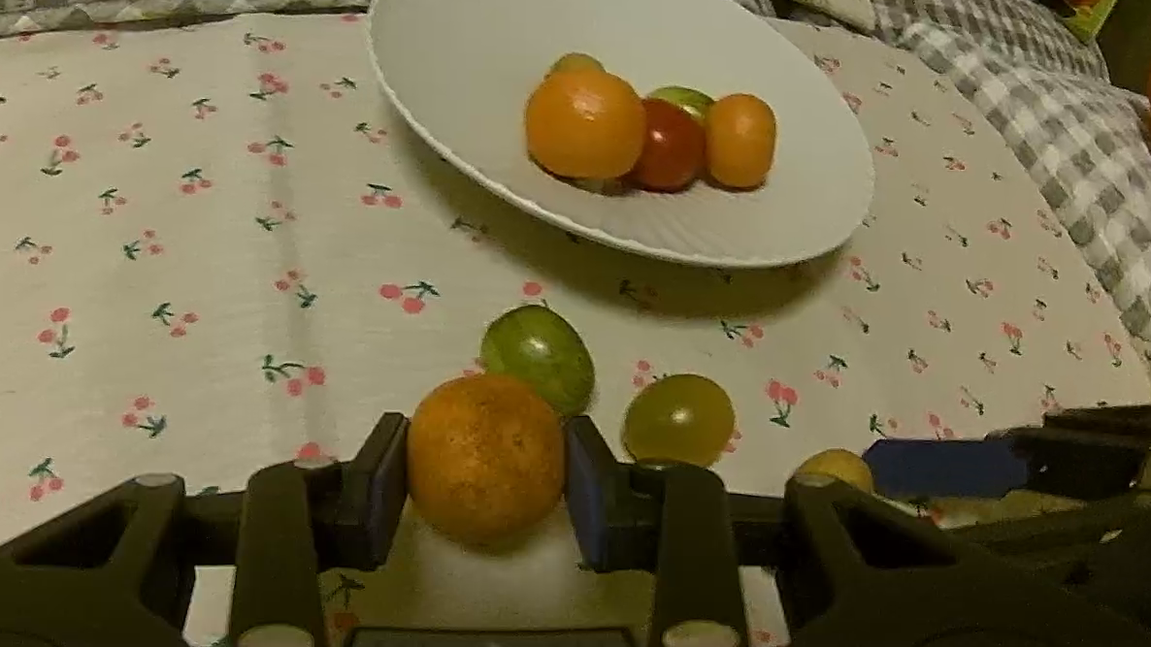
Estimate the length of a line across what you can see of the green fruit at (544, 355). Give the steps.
Physical size ~ 3.4 cm
Opposite edges: (491, 324), (594, 384)
Size in the image = sqrt((594 - 491)**2 + (384 - 324)**2) = 119 px
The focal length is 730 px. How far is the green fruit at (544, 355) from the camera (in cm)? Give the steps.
Depth = focal length * physical size / size in the image = 730 * 3.4 / 119 = 20.9 cm
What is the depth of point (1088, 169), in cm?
32.2
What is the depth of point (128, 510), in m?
0.086
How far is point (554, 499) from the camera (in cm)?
14.0
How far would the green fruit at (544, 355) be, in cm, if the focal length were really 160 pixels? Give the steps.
Depth = focal length * physical size / size in the image = 160 * 3.4 / 119 = 4.6 cm
